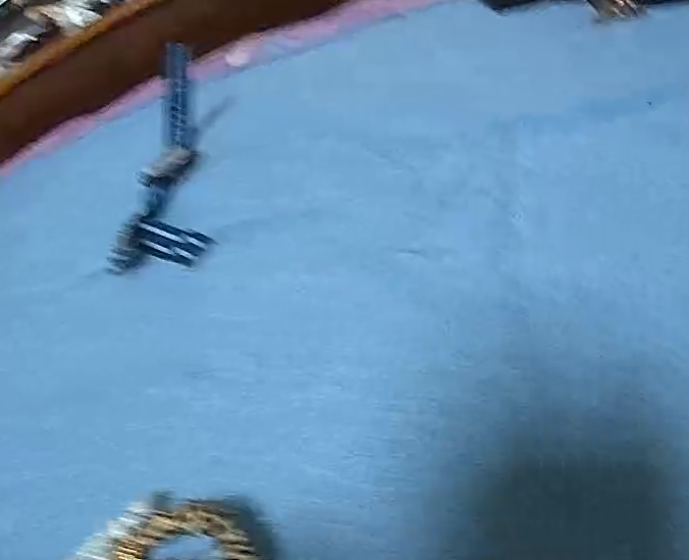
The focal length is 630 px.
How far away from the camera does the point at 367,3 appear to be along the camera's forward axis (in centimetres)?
56.4

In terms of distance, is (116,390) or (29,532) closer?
(29,532)

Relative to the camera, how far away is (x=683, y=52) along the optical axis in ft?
1.102

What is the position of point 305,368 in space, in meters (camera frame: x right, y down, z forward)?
(-0.015, 0.034, 0.242)

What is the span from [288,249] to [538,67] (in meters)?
0.204

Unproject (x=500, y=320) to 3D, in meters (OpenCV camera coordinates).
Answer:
(0.058, 0.013, 0.226)

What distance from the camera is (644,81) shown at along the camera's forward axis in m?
0.323

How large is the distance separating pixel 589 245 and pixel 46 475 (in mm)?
254

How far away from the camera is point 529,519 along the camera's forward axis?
0.541 ft

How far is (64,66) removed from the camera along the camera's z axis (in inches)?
27.82

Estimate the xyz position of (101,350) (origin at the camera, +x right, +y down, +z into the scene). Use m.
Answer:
(-0.124, 0.033, 0.303)

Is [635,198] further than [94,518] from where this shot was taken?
Yes

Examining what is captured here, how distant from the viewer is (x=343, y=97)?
423 millimetres

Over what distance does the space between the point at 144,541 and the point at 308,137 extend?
273 millimetres

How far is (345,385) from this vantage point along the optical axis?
22.8 cm

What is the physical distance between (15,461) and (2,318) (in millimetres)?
149

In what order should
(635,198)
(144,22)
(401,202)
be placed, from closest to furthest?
1. (635,198)
2. (401,202)
3. (144,22)

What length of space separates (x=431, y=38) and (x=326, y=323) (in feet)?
0.985

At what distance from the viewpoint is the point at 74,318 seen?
13.25 inches

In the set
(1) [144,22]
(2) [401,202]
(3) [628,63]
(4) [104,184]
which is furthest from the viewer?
(1) [144,22]

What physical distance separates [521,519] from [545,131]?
0.214m

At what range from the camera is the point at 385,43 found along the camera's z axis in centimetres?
48.0

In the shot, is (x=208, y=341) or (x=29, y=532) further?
(x=208, y=341)
